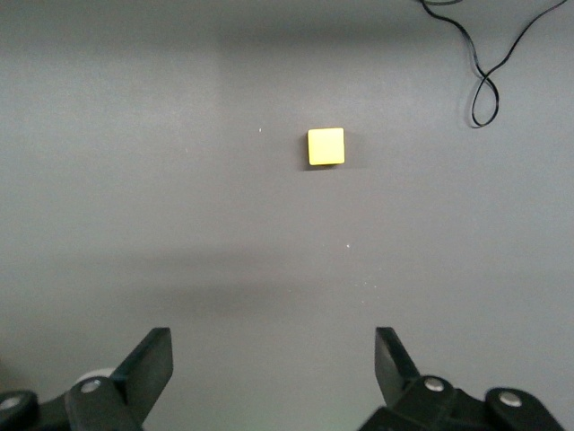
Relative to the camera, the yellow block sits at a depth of 19.6 in.
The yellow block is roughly 2.0 in across.
